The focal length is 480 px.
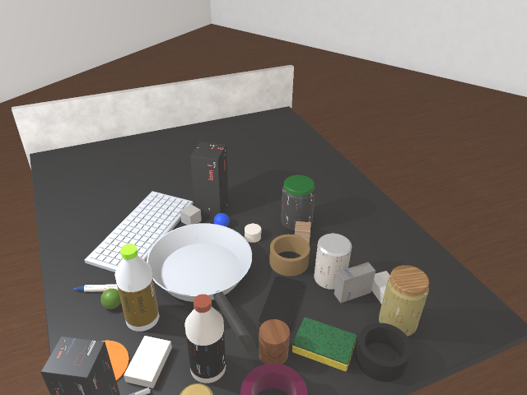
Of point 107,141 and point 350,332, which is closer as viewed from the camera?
point 350,332

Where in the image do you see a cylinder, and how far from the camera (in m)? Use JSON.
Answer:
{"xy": [273, 341], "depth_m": 0.880}

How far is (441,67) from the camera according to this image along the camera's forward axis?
145.31 inches

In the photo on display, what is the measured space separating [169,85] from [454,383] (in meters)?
1.374

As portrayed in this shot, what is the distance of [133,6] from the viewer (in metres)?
3.883

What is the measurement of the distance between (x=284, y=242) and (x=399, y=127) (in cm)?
212.9

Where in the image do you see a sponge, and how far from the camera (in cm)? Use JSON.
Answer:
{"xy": [324, 343], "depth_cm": 92.9}

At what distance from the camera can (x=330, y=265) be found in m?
1.033

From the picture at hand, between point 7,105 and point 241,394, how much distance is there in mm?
3063

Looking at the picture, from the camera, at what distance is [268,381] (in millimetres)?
868

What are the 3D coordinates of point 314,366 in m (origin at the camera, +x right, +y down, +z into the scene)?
(0.099, 0.326, 0.920)

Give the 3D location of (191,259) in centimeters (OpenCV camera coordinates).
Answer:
(-17.3, 14.9, 114.6)

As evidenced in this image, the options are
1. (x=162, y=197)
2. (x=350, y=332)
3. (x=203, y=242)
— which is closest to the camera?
(x=350, y=332)

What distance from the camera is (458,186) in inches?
99.22

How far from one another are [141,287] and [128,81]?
293.9cm

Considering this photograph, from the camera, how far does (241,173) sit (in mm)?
1459

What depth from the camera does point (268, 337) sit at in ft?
2.912

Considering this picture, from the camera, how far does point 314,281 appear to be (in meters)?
1.099

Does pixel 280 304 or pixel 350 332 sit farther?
pixel 280 304
